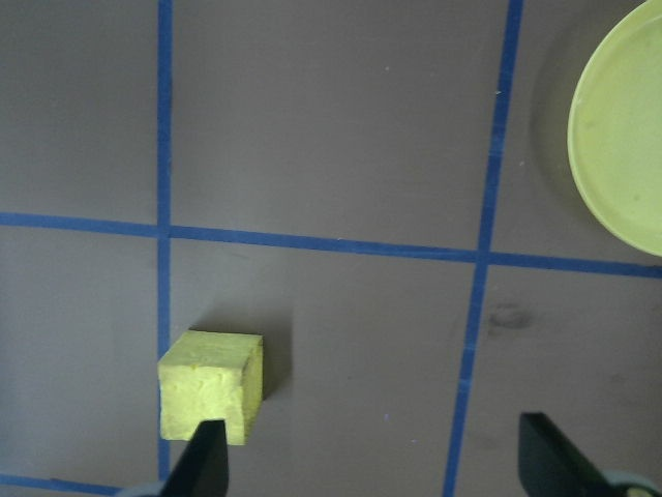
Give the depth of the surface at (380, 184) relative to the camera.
Roughly 13.9 inches.
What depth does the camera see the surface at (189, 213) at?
Roughly 14.4 inches.
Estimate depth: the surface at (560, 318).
Roughly 14.5 inches.
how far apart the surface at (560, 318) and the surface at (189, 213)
Roughly 11.6 inches.
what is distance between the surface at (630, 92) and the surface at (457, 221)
Roughly 5.7 inches.
